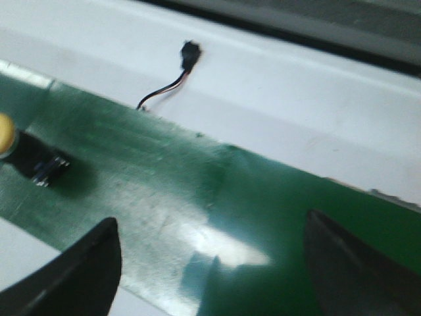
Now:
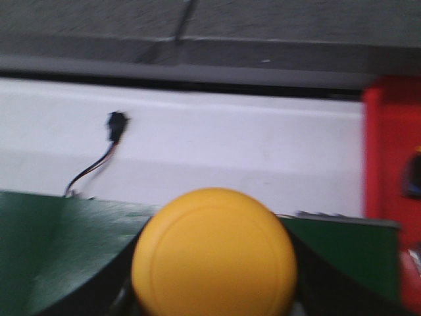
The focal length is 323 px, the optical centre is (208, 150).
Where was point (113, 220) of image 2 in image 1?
[182, 144]
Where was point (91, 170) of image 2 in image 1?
[161, 92]
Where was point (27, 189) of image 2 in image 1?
[102, 93]
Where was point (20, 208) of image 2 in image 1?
[100, 110]
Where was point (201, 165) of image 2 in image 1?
[271, 114]
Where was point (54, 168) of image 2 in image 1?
[129, 80]
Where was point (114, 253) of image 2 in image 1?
[178, 174]
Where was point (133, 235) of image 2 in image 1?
[198, 163]
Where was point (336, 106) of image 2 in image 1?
out of view
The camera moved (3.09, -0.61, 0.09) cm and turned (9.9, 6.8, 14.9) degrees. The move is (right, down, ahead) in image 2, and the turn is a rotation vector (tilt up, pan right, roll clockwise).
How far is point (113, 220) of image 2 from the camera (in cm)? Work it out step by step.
In image 1: (182, 144)
Lens distortion: small
With the camera's turn undone = (182, 144) rotated by (-9.9, -6.8, -14.9) degrees = (149, 212)
Disparity in x = 149 - 113 = 36 px
Pixels from centre = 149 - 208 = -59 px
Depth = (focal length * move right - pixels from centre * move ahead) / disparity = (323 * 3.09 - (-59) * 0.09) / 36 = (998.07 - (-5.31)) / 36 = 1003.38 / 36 = 27.9 cm
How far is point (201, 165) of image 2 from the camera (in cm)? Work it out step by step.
In image 1: (271, 114)
Lens distortion: small
With the camera's turn undone = (271, 114) rotated by (-9.9, -6.8, -14.9) degrees = (228, 160)
Disparity in x = 228 - 201 = 27 px
Pixels from centre = 228 - 208 = 20 px
Depth = (focal length * move right - pixels from centre * move ahead) / disparity = (323 * 3.09 - 20 * 0.09) / 27 = (998.07 - 1.8) / 27 = 996.27 / 27 = 36.9 cm
